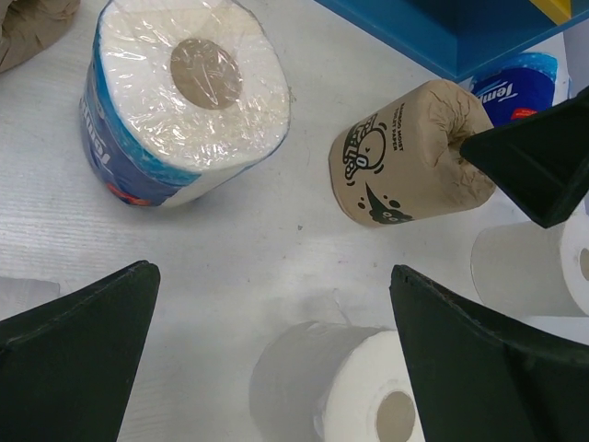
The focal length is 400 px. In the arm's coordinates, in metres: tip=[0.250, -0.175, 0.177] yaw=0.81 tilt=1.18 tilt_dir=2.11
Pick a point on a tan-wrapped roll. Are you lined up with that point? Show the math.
Tan-wrapped roll: pixel (403, 177)
Spot straight below the gripper: (156, 289)
Gap right in the picture: about 0.159 m
Gap up in the picture: about 0.089 m
Picture right, in the arm's axes = (cos(yaw), sin(yaw)) = (cos(0.81), sin(0.81)) = (0.689, 0.724)
Picture up, in the arm's axes = (-sin(yaw), cos(yaw)) = (-0.724, 0.689)
Move = gap right * picture right + gap up * picture up = 0.159 * (0.689, 0.724) + 0.089 * (-0.724, 0.689) = (0.045, 0.176) m
New position = tip + move = (0.250, -0.175) + (0.045, 0.176) = (0.295, 0.001) m
Length of the move = sqrt(0.045^2 + 0.176^2) = 0.182 m
Lined up (within 0.02 m)? 0.182 >= 0.02, so no
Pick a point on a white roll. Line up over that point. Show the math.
White roll: pixel (541, 267)
Spot straight below the gripper: (156, 289)
Gap right in the picture: about 0.365 m
Gap up in the picture: about 0.031 m
Picture right, in the arm's axes = (cos(yaw), sin(yaw)) = (cos(0.81), sin(0.81)) = (0.689, 0.724)
Picture up, in the arm's axes = (-sin(yaw), cos(yaw)) = (-0.724, 0.689)
Move = gap right * picture right + gap up * picture up = 0.365 * (0.689, 0.724) + 0.031 * (-0.724, 0.689) = (0.229, 0.286) m
New position = tip + move = (0.250, -0.175) + (0.229, 0.286) = (0.479, 0.111) m
Length of the move = sqrt(0.229^2 + 0.286^2) = 0.366 m
Lined up before the move (within 0.02 m)? 0.366 >= 0.02, so no
